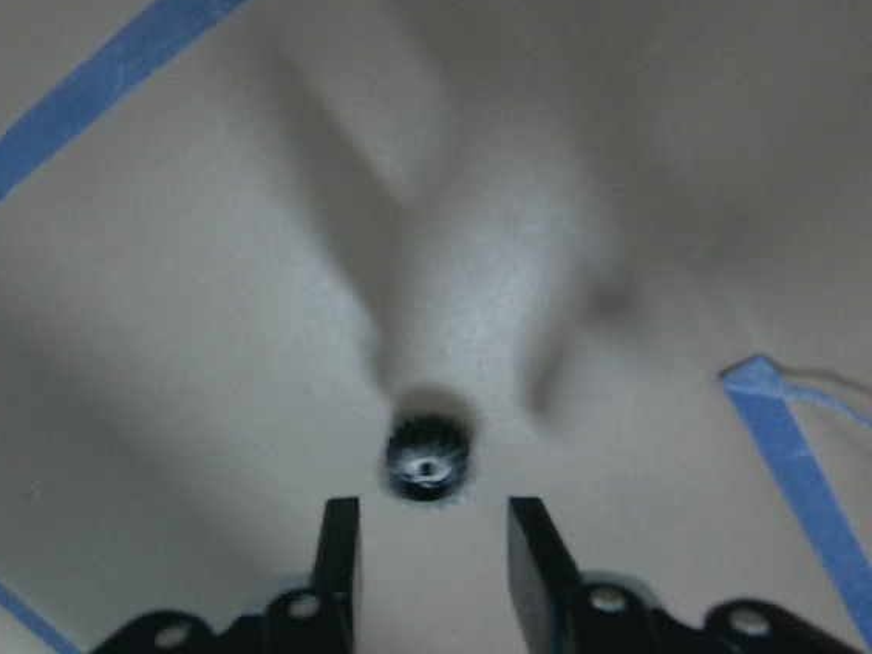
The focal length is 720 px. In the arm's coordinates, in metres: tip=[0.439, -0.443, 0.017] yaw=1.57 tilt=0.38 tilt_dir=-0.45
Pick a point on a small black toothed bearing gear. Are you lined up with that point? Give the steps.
Small black toothed bearing gear: at (427, 456)
Where the gripper would land: (444, 462)
Offset right in the picture ≈ -0.004 m
Offset up in the picture ≈ 0.002 m
Picture right, in the arm's axes = (cos(yaw), sin(yaw)) = (cos(1.57), sin(1.57)) = (0.001, 1.000)
Picture up, in the arm's axes = (-sin(yaw), cos(yaw)) = (-1.000, 0.001)
Move = offset right * picture right + offset up * picture up = -0.004 * (0.001, 1.000) + 0.002 * (-1.000, 0.001) = (-0.002, -0.004) m
Target = tip + move = (0.439, -0.443) + (-0.002, -0.004) = (0.437, -0.447) m
Length of the move = sqrt((-0.002)^2 + (-0.004)^2) = 0.004 m
Lined up (within 0.02 m)? 0.004 < 0.02, so yes
